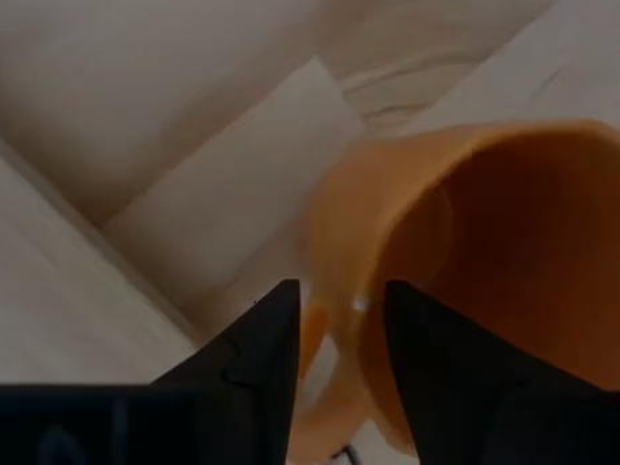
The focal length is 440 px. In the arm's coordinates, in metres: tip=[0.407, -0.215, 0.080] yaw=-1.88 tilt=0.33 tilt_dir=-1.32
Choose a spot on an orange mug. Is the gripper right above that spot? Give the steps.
Orange mug: at (519, 216)
Spot straight below the gripper: (271, 236)
Offset right in the picture ≈ 0.075 m
Offset up in the picture ≈ 0.014 m
Picture right, in the arm's axes = (cos(yaw), sin(yaw)) = (cos(-1.88), sin(-1.88)) = (-0.304, -0.953)
Picture up, in the arm's axes = (-sin(yaw), cos(yaw)) = (0.953, -0.304)
Move = offset right × picture right + offset up × picture up = 0.075 × (-0.304, -0.953) + 0.014 × (0.953, -0.304) = (-0.009, -0.076) m
New position = tip + move = (0.407, -0.215) + (-0.009, -0.076) = (0.398, -0.291) m
Length of the move = √((-0.009)² + (-0.076)²) = 0.077 m
Lined up (within 0.02 m)? 0.077 ≥ 0.02, so no
